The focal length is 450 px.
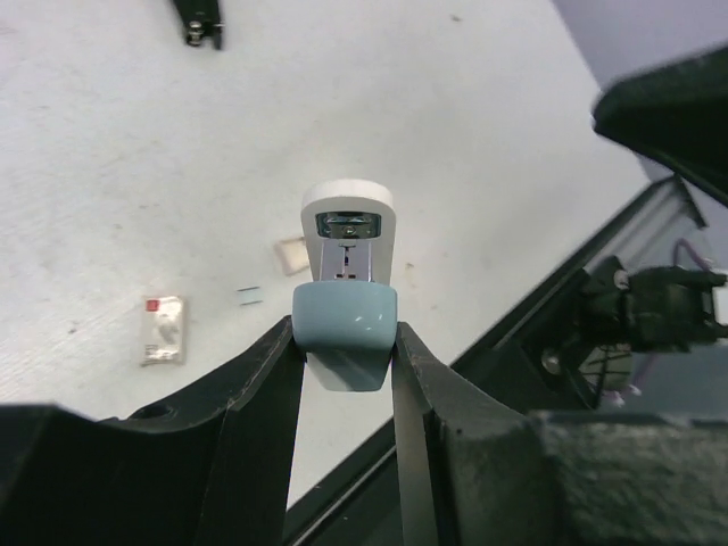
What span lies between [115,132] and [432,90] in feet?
1.06

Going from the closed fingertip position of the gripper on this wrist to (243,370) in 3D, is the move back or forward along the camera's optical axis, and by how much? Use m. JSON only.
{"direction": "back", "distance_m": 0.053}

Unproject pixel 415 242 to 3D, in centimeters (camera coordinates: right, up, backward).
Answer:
(5.5, 3.6, -45.8)

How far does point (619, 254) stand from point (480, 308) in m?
0.24

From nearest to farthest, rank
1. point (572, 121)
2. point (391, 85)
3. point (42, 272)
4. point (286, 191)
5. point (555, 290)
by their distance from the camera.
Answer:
point (42, 272) → point (286, 191) → point (391, 85) → point (555, 290) → point (572, 121)

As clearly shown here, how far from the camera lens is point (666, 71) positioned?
124mm

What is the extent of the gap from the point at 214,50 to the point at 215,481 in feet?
1.39

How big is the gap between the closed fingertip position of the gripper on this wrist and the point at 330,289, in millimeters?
33

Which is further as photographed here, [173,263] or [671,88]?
[173,263]

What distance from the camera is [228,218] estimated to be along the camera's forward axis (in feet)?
1.26

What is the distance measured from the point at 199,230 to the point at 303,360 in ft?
0.88

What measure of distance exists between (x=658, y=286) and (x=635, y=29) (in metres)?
0.39

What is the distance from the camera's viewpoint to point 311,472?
381mm

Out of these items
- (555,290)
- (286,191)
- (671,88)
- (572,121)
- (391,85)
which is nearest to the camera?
(671,88)

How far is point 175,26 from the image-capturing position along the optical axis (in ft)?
1.28

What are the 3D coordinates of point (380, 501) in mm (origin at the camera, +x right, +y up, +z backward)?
(17, -202, -403)

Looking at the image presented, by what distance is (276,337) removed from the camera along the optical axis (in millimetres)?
121

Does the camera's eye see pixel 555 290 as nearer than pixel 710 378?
Yes

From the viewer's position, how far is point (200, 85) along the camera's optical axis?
1.282 ft

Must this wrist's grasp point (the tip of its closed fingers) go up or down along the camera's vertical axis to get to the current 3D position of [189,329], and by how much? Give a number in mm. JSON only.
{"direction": "down", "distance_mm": 24}

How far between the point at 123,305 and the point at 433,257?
28.9 cm

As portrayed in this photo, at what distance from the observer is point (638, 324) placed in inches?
17.47

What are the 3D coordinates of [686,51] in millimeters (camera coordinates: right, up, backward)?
(413, 288, -562)

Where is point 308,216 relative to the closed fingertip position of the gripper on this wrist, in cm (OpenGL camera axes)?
(-1.1, 3.6, 1.4)

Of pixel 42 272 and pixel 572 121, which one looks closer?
pixel 42 272

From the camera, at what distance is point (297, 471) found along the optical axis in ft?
1.24

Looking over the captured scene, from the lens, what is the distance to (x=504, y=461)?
40 mm
